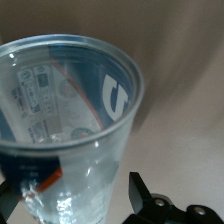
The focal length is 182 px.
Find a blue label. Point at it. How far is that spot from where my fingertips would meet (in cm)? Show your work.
Where the fingertips would meet: at (75, 182), depth ≈ 16.4 cm
Blue label: at (92, 77), depth ≈ 13.2 cm
Forward = object depth - fingertip depth = 13.2 - 16.4 = -3.2 cm
Right of the fingertips ≈ 1.5 cm
Down from the fingertips ≈ -8.9 cm
Distance = √(forward² + right² + down²) = √((-3.2)² + 1.5² + (-8.9)²) = 9.6 cm
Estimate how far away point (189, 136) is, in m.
0.181
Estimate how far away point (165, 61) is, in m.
0.119
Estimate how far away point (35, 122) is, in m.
0.154
